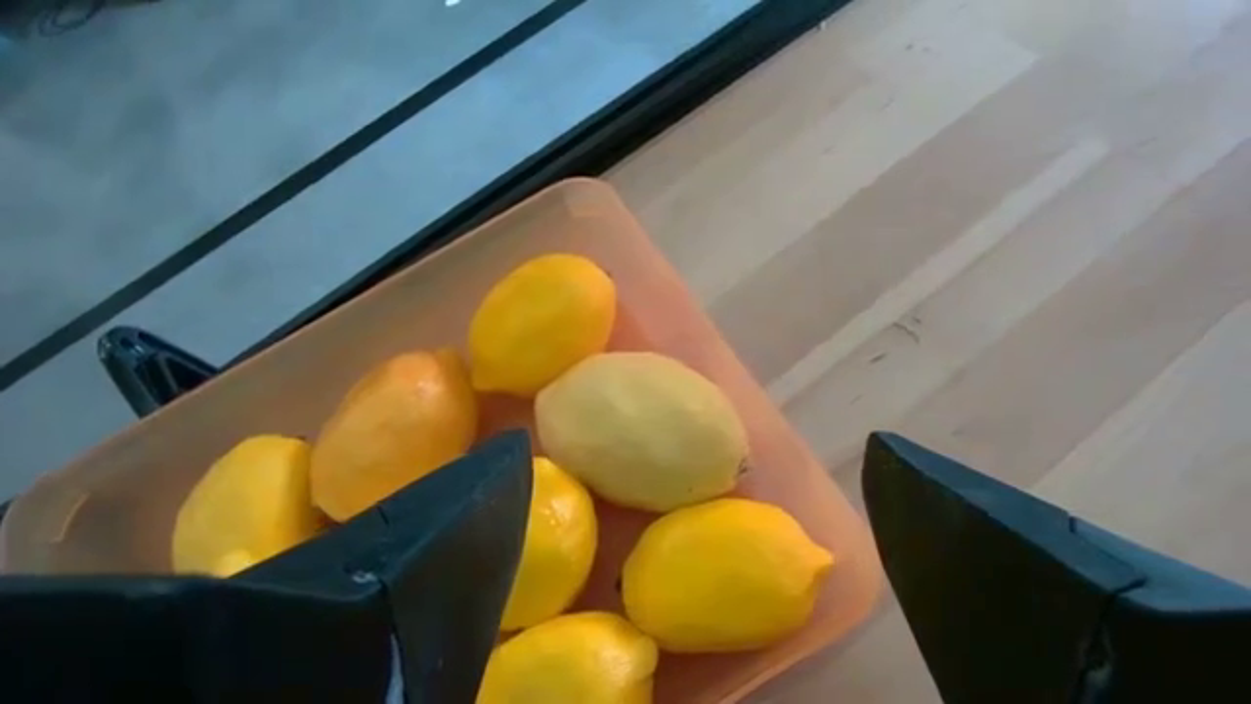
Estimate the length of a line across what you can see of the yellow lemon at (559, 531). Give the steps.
Actual size ~ 4.7 cm
Edge pixels: (541, 620), (570, 478)
Apparent size = sqrt((570 - 541)**2 + (620 - 478)**2) = 145 px
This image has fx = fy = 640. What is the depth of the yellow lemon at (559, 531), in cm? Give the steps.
Distance from the camera = focal length * actual size / apparent size = 640 * 4.7 / 145 = 20.7 cm
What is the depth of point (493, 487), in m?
0.090
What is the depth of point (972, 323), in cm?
26.9
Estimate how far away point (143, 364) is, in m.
0.294
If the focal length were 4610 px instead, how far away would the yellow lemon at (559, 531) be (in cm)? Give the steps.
Distance from the camera = focal length * actual size / apparent size = 4610 * 4.7 / 145 = 149.4 cm
